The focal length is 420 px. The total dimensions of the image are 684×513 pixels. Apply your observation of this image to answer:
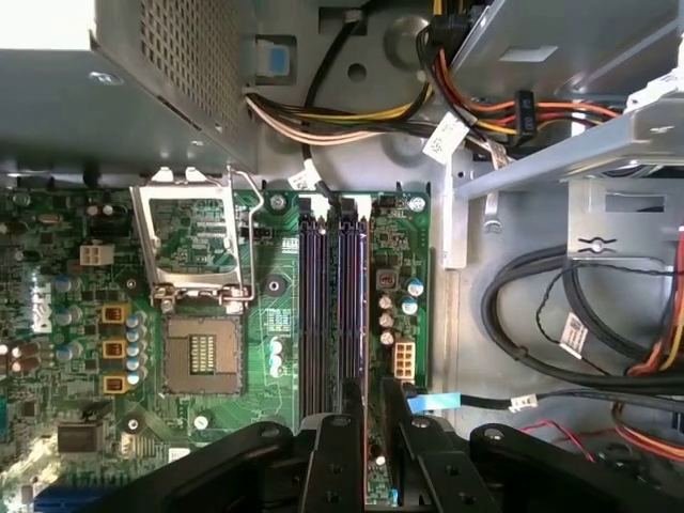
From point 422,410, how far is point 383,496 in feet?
0.20

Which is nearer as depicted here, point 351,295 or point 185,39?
point 185,39

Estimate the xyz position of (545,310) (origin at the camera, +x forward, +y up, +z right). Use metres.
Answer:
(0.236, -0.027, 0.114)

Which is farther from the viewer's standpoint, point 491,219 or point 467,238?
point 467,238

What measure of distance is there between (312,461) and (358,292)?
0.410 ft

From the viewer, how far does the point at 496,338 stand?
23.0 centimetres

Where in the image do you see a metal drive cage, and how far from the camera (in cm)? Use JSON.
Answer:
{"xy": [576, 139], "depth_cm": 10.5}

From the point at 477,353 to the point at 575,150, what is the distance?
155 mm

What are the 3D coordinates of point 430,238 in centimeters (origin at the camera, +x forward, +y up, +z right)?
(22.9, 1.2, 4.7)

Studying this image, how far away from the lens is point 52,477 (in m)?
0.22

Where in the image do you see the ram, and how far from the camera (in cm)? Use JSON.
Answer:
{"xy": [348, 310], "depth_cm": 21.4}

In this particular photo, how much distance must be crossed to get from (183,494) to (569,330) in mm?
213

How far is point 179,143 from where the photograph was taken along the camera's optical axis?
151 millimetres

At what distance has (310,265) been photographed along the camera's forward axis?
21.4 centimetres

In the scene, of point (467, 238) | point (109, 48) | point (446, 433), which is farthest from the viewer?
point (467, 238)

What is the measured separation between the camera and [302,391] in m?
0.22

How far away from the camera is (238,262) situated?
0.671 ft

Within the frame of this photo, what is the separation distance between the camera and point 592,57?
0.16 meters

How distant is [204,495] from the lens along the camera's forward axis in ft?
0.27
